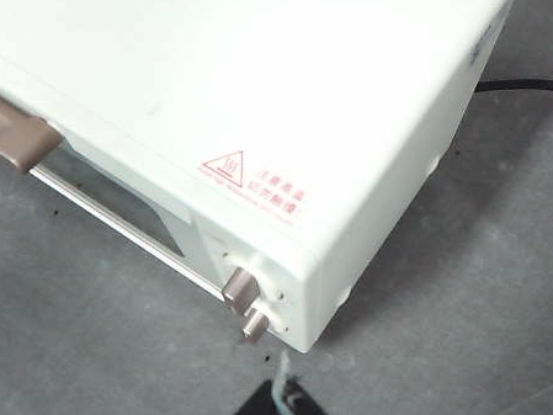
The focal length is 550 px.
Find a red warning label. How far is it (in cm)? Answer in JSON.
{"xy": [227, 165], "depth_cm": 24.3}
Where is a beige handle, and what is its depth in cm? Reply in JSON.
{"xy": [21, 137], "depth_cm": 26.5}
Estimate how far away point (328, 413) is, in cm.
40.9
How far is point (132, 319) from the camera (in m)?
0.434
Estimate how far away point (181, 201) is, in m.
0.242
